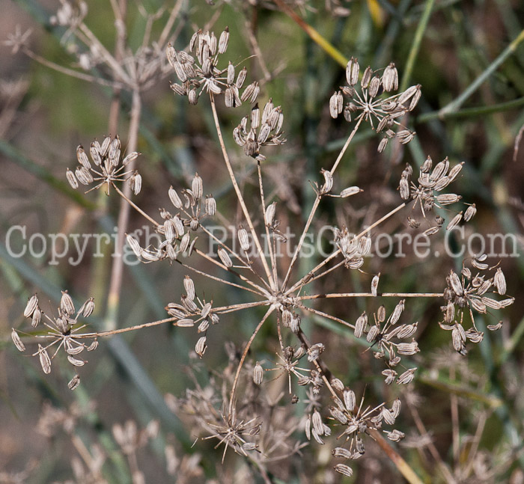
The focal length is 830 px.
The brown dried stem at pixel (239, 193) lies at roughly 17.2 cm from the camera.
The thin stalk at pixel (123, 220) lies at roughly 21.7 cm from the camera.
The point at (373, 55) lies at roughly 25.3 cm from the camera.
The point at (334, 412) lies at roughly 16.6 cm from the camera.
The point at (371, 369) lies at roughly 26.9 cm from the camera.
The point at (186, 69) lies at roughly 17.0 cm from the camera.
